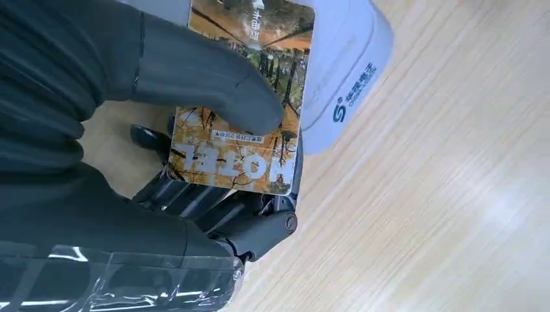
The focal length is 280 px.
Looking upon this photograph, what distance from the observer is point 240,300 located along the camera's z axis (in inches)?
7.71

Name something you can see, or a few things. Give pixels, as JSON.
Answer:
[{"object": "card", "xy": [245, 153]}]
